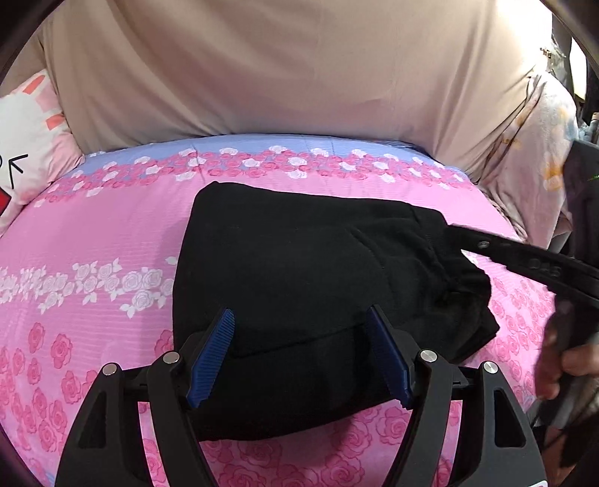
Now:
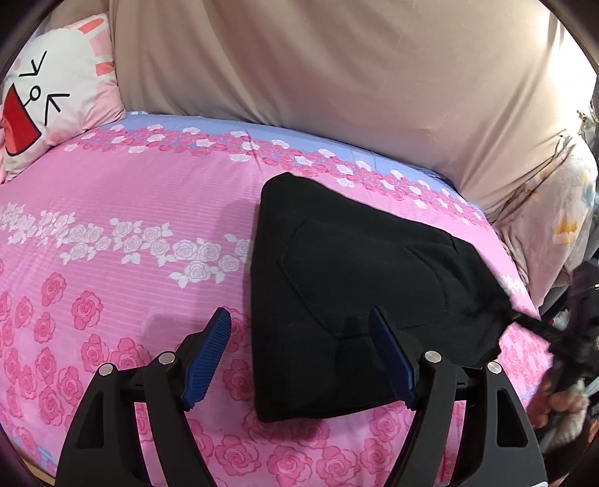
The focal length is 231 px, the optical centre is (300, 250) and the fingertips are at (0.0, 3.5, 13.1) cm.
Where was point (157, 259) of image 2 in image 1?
[110, 295]
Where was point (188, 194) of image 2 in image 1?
[135, 226]
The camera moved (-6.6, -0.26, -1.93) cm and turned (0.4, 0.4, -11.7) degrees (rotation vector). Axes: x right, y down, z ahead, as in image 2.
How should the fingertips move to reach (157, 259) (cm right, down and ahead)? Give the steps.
Same point in image 1: (110, 295)
Lens distortion: too large to triangulate
Depth by eye ≈ 19.6 cm
Right of the camera ≈ -14.0 cm
Down from the camera ≈ 0.9 cm
From the fingertips = (right, down, depth) - fingertips = (-14.0, 0.9, 19.6) - (0.0, 3.5, 13.1) = (-14.0, -2.6, 6.5) cm
Is that point where the fingertips would close? no
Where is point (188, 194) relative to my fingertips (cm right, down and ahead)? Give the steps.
Same point in image 1: (135, 226)
Lens distortion: too large to triangulate
Depth by eye ≈ 26.8 cm
Right of the camera ≈ -14.4 cm
Down from the camera ≈ -7.3 cm
From the fingertips = (right, down, depth) - fingertips = (-14.4, -7.3, 26.8) - (0.0, 3.5, 13.1) = (-14.4, -10.8, 13.7) cm
Is that point where the fingertips would close? no
